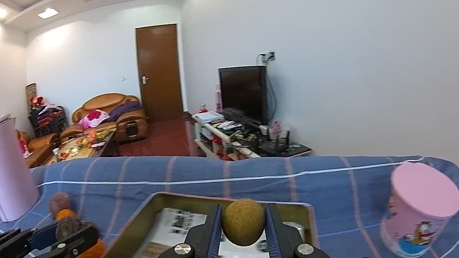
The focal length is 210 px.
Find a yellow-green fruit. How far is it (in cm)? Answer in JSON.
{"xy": [243, 221], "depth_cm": 10.6}
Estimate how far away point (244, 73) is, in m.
1.630
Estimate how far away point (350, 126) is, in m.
1.039
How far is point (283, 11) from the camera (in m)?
1.226
